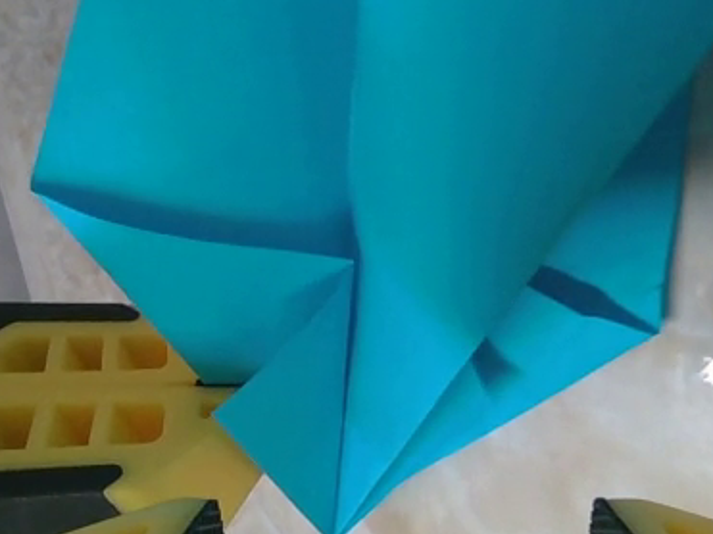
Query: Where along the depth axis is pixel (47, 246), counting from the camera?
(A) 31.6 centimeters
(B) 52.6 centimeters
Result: (B) 52.6 centimeters
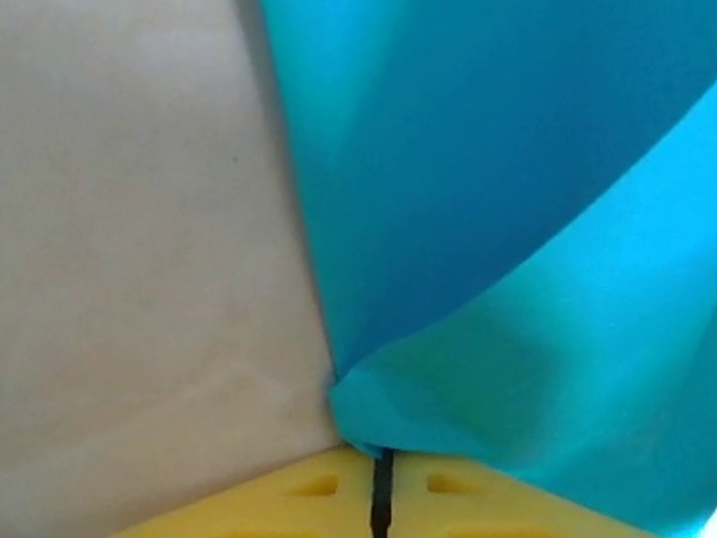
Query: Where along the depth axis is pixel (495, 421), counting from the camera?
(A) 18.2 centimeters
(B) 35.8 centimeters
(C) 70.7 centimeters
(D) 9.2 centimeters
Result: (D) 9.2 centimeters
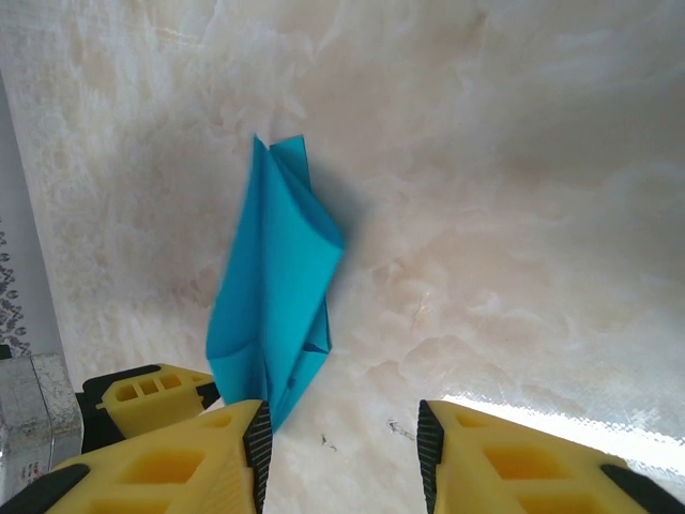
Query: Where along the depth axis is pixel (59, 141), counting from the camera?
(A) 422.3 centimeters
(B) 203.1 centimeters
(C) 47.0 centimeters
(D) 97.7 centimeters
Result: (C) 47.0 centimeters
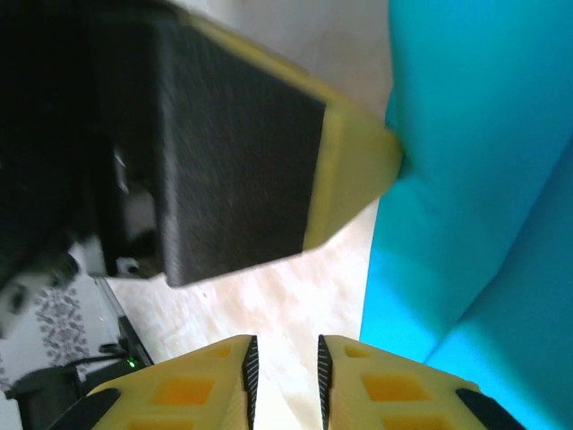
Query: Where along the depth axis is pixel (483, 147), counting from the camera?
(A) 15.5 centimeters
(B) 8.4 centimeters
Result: (B) 8.4 centimeters
